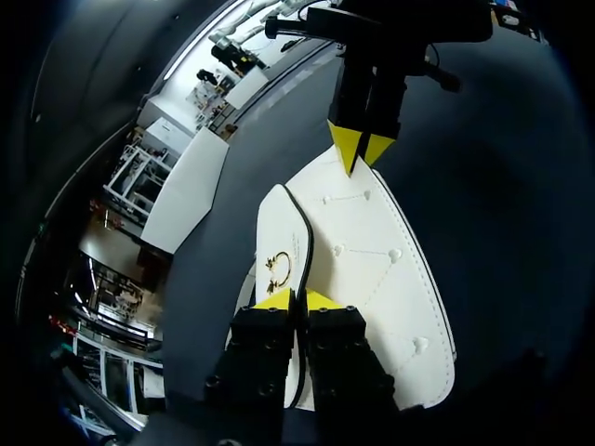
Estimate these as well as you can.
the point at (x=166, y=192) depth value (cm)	43.5
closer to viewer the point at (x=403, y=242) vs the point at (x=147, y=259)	point at (x=403, y=242)
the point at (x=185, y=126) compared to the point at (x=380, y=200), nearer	point at (x=380, y=200)
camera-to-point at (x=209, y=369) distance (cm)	22.3
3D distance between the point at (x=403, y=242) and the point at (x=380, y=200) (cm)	3.3
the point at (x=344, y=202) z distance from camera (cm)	14.3
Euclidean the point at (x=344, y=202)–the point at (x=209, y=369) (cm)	31.3
